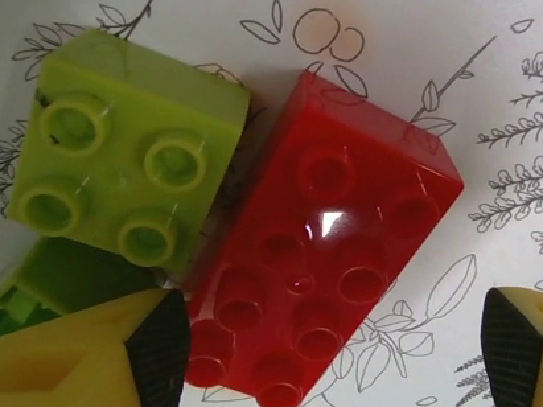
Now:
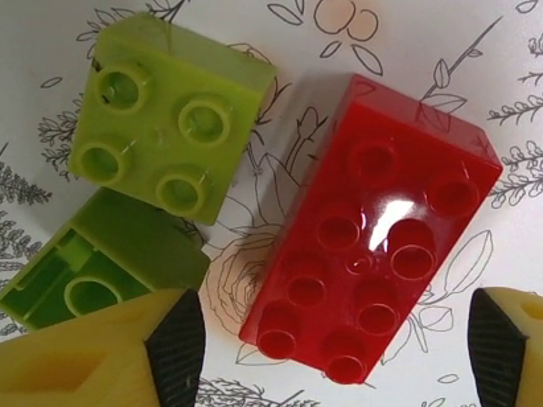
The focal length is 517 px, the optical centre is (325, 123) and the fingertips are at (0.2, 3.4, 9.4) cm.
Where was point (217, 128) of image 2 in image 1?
[190, 169]
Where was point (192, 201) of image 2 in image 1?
[159, 248]
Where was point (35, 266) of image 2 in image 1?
out of view
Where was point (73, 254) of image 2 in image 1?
[15, 306]
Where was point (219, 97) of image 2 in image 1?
[192, 132]
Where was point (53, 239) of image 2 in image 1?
out of view
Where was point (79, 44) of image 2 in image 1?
[16, 64]
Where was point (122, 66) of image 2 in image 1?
[74, 101]
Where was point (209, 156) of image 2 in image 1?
[180, 199]
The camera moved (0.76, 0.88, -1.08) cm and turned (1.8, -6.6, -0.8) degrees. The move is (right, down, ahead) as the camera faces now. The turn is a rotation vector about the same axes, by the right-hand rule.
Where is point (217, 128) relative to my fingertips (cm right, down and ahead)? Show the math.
In image 1: (190, 169)
Lens distortion: small
Without the rotation = (190, 169) rotated by (-1.8, 6.6, 0.8) degrees = (251, 183)
Shift in y = 183 - 128 = 55 px
Pixels from centre = 183 - 123 = 60 px
Depth = (focal length × move down - pixels from centre × move ahead) / shift = (517 × 0.88 - 60 × (-1.08)) / 55 = (454.96 - (-64.8)) / 55 = 519.76 / 55 = 9.5 cm
Right of the camera = (x - centre x) × depth / focal length = (217 - 325) × 9.5 / 517 = -2.0 cm
Down from the camera = (y - centre y) × depth / focal length = (128 - 123) × 9.5 / 517 = 0.1 cm
Offset = (right, down, depth) - fingertips = (-2.0, 0.1, 9.5) - (0.2, 3.4, 9.4) = (-2.2, -3.3, 0.1) cm
Would closing now pinch that exact spot? no
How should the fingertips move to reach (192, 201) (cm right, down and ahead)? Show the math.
In image 1: (159, 248)
Lens distortion: small
Without the rotation = (159, 248) rotated by (-1.8, 6.6, 0.8) degrees = (220, 259)
Shift in y = 259 - 201 = 58 px
Pixels from centre = 259 - 123 = 136 px
Depth = (focal length × move down - pixels from centre × move ahead) / shift = (517 × 0.88 - 136 × (-1.08)) / 58 = (454.96 - (-146.88)) / 58 = 601.84 / 58 = 10.4 cm
Right of the camera = (x - centre x) × depth / focal length = (192 - 325) × 10.4 / 517 = -2.7 cm
Down from the camera = (y - centre y) × depth / focal length = (201 - 123) × 10.4 / 517 = 1.6 cm
Offset = (right, down, depth) - fingertips = (-2.7, 1.6, 10.4) - (0.2, 3.4, 9.4) = (-2.9, -1.8, 1.0) cm
Would closing now pinch that exact spot? no
